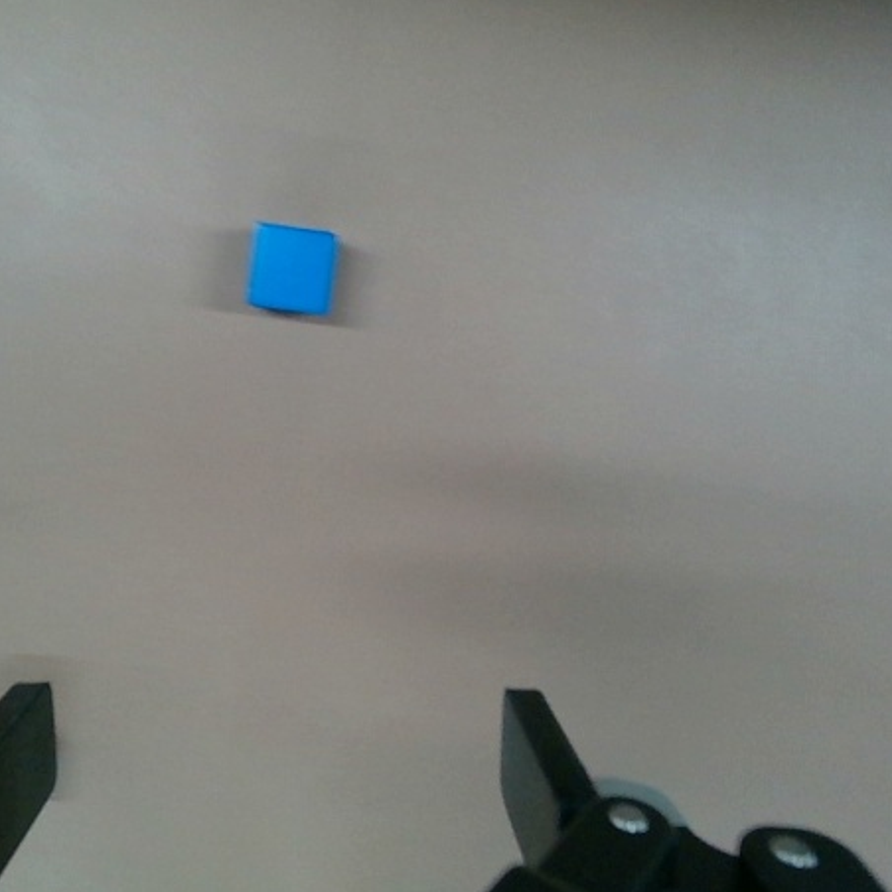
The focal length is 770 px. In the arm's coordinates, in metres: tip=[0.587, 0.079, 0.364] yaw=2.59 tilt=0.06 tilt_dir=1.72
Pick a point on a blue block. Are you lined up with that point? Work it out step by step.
Blue block: pixel (295, 259)
Where the gripper would land: (294, 429)
Gap right in the image ≈ 0.003 m
Gap up in the image ≈ 0.111 m
Image right, in the arm's axes = (cos(yaw), sin(yaw)) = (cos(2.59), sin(2.59)) = (-0.852, 0.524)
Image up, in the arm's axes = (-sin(yaw), cos(yaw)) = (-0.524, -0.852)
Move = gap right * image right + gap up * image up = 0.003 * (-0.852, 0.524) + 0.111 * (-0.524, -0.852) = (-0.061, -0.093) m
Goal = tip + move = (0.587, 0.079) + (-0.061, -0.093) = (0.526, -0.014) m
Distance to move = sqrt((-0.061)^2 + (-0.093)^2) = 0.111 m
Lined up (within 0.02 m)? 0.111 >= 0.02, so no
